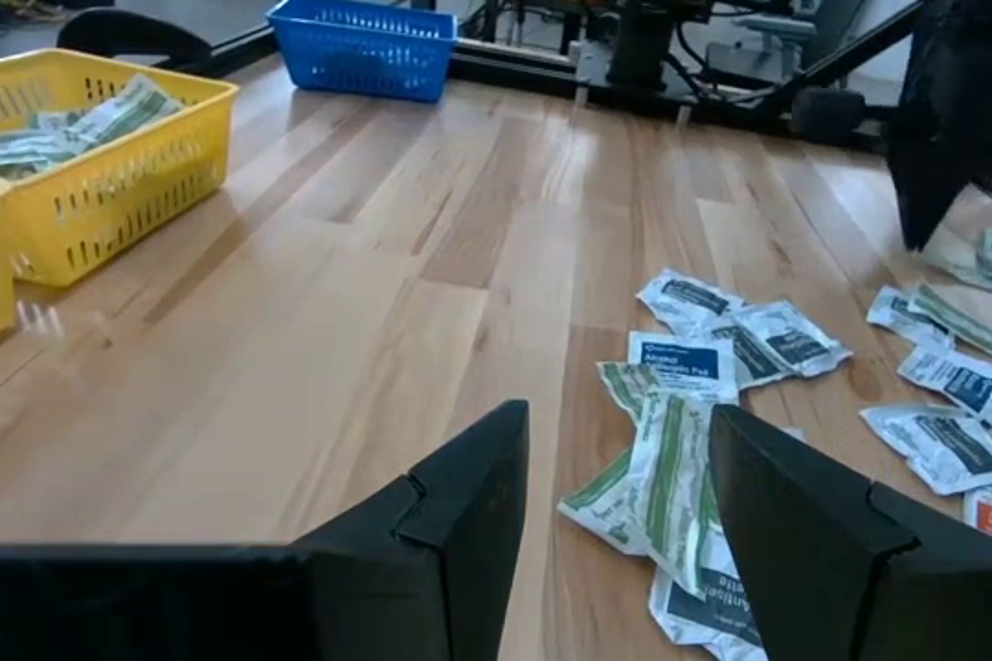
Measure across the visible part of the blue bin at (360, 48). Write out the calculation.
True span ~ 14.1 cm
Edges: (277, 39), (449, 57)
Apparent span = sqrt((449 - 277)**2 + (57 - 39)**2) = 173 px
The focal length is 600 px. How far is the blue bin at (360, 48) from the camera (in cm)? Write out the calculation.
Distance = focal length * true span / apparent span = 600 * 14.1 / 173 = 48.9 cm
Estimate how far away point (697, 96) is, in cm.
61.5
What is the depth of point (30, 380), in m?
0.223
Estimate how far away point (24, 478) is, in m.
0.191
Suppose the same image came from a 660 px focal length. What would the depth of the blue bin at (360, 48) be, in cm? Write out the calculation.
Distance = focal length * true span / apparent span = 660 * 14.1 / 173 = 53.8 cm
